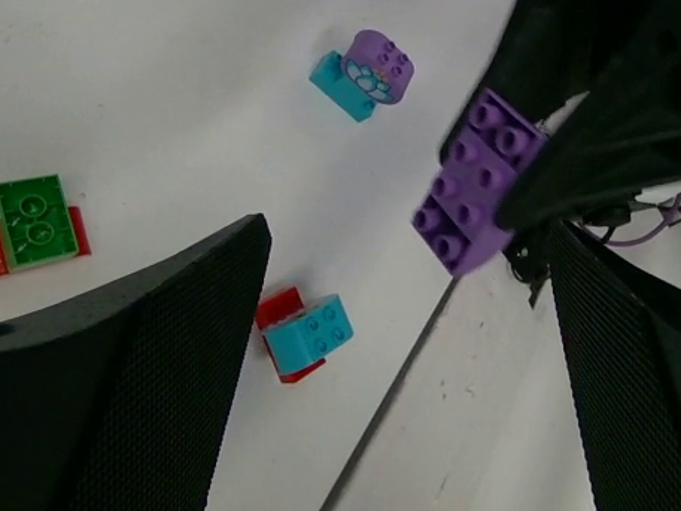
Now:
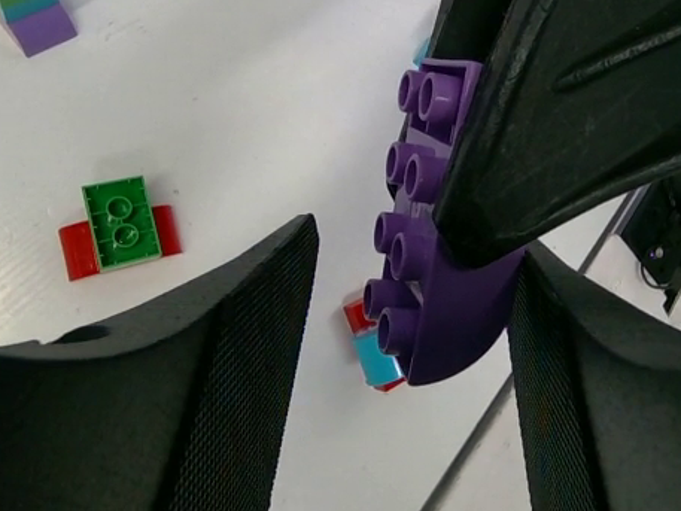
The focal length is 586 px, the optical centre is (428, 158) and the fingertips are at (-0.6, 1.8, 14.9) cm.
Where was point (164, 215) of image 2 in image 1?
[76, 215]
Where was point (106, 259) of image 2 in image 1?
[21, 257]
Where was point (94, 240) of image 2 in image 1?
[7, 238]
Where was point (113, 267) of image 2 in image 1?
[27, 265]
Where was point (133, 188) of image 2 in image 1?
[48, 187]
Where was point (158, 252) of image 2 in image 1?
[75, 250]
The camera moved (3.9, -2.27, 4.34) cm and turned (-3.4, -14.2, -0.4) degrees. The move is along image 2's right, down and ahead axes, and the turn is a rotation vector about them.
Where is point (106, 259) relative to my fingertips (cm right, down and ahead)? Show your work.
In image 1: (21, 257)
Lens distortion: small
With the camera's turn undone = (21, 257) rotated by (3.4, 14.2, 0.4) degrees = (210, 210)
Shift in x = 210 - 106 = 104 px
Pixels from centre = 210 - 428 = -218 px
Depth = (focal length × move right - pixels from centre × move ahead) / shift = (586 × 3.9 - (-218) × 4.34) / 104 = (2285.4 - (-946.12)) / 104 = 3231.52 / 104 = 31.1 cm
Right of the camera ≈ -17.3 cm
Down from the camera ≈ 5.5 cm
Offset = (right, down, depth) - fingertips = (-17.3, 5.5, 31.1) - (-0.6, 1.8, 14.9) = (-16.7, 3.7, 16.2) cm
Would the fingertips close on that exact spot? no
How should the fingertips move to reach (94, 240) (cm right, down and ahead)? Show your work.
In image 1: (7, 238)
Lens distortion: small
With the camera's turn undone = (7, 238) rotated by (3.4, 14.2, 0.4) degrees = (199, 193)
Shift in x = 199 - 94 = 105 px
Pixels from centre = 199 - 428 = -229 px
Depth = (focal length × move right - pixels from centre × move ahead) / shift = (586 × 3.9 - (-229) × 4.34) / 105 = (2285.4 - (-993.86)) / 105 = 3279.26 / 105 = 31.2 cm
Right of the camera ≈ -18.0 cm
Down from the camera ≈ 4.4 cm
Offset = (right, down, depth) - fingertips = (-18.0, 4.4, 31.2) - (-0.6, 1.8, 14.9) = (-17.4, 2.6, 16.3) cm
Would the fingertips close on that exact spot? no
